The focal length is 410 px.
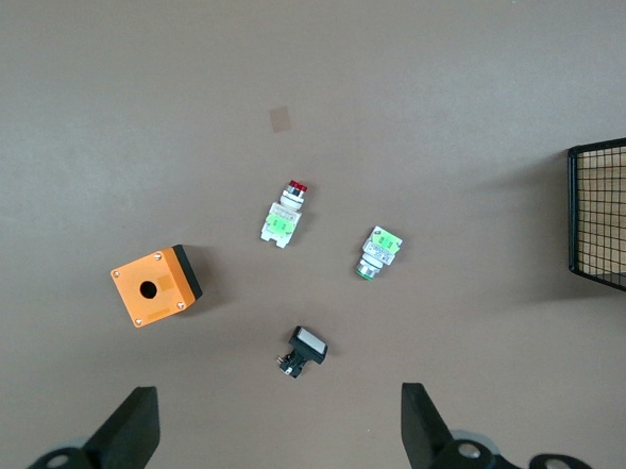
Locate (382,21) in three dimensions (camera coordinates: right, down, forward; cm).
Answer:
(8.3, -25.7, 49.8)

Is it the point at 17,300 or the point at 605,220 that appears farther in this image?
the point at 17,300

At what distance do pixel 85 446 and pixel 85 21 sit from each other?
565 millimetres

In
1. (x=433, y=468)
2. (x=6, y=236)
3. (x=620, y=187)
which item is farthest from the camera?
(x=6, y=236)

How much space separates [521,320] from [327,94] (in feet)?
1.245

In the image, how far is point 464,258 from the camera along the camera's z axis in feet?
1.722

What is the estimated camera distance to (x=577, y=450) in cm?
54.6

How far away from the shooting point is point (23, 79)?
1.730 feet

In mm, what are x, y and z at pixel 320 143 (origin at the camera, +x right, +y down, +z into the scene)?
(9, -114, 518)

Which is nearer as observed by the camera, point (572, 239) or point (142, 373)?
point (572, 239)

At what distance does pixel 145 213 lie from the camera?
54.0cm

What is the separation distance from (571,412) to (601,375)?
0.061m

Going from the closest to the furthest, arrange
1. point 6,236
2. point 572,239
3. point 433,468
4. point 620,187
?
1. point 433,468
2. point 620,187
3. point 572,239
4. point 6,236

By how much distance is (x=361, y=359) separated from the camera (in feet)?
1.795

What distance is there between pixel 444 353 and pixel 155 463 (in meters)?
0.437

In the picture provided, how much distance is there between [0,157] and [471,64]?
0.618 m

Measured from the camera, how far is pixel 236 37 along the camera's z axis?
50.8 cm

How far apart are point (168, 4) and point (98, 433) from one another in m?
0.534

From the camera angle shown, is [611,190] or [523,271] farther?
[523,271]

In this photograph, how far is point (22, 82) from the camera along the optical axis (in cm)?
52.8

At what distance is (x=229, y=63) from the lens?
512 mm

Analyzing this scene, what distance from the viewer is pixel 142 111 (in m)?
0.524

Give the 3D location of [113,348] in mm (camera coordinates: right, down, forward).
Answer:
(-278, 158, 564)
